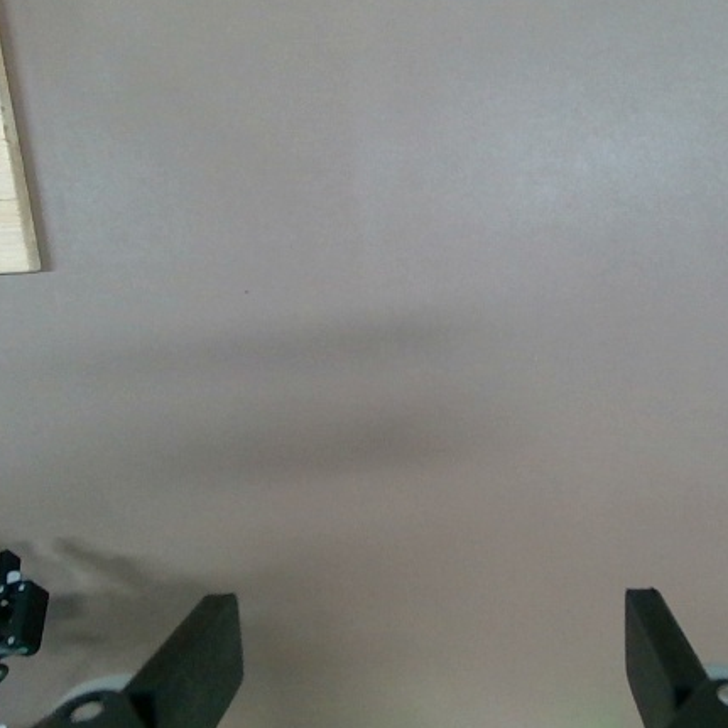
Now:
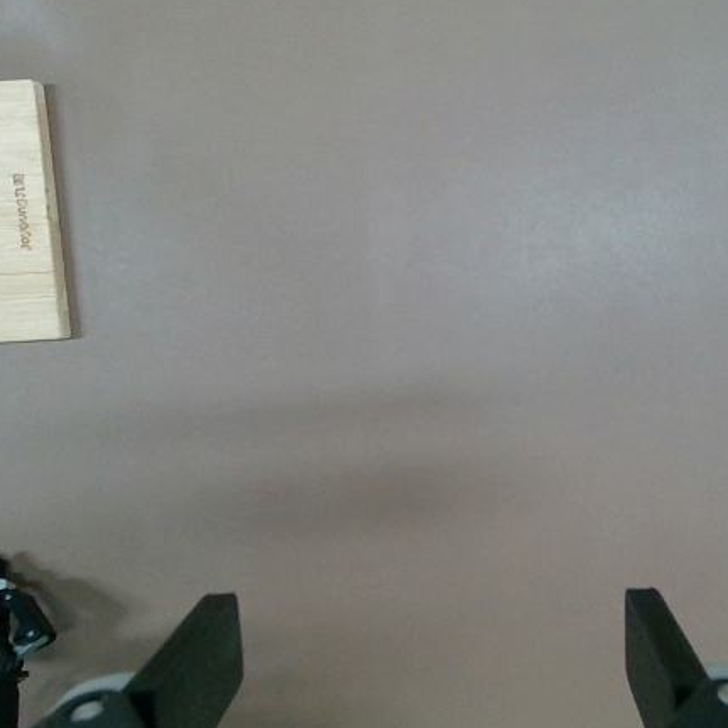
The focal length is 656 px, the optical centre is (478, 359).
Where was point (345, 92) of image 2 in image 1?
[326, 0]
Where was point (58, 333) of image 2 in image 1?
[26, 266]
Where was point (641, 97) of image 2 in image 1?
[646, 7]
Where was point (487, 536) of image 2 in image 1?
[481, 471]
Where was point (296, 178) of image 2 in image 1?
[275, 96]
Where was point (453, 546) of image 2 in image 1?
[447, 481]
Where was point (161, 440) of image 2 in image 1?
[143, 376]
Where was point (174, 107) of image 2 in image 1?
[139, 16]
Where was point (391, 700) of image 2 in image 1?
[386, 631]
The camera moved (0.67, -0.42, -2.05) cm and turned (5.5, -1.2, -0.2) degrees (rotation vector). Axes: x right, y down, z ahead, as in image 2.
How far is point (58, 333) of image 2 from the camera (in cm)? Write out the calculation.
Same point in image 1: (26, 266)
Lens distortion: small
With the camera's turn undone = (26, 266) rotated by (-5.5, 1.2, 0.2) degrees = (50, 329)
Parallax in x = 50 − 58 = -8 px, too small to triangulate
Estimated depth ≈ 60.6 cm
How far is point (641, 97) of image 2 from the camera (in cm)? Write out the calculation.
Same point in image 1: (646, 7)
Lens distortion: small
With the camera's turn undone = (646, 7) rotated by (-5.5, 1.2, 0.2) degrees = (654, 83)
Parallax in y = 83 − 97 = -14 px
Pixels from centre = 83 − 359 = -276 px
Depth = (focal length × move down − pixels from centre × move ahead) / parallax = (656 × (-0.42) − (-276) × (-2.05)) / (-14) = (-275.52 − 565.8) / (-14) = -841.32 / (-14) = 60.1 cm
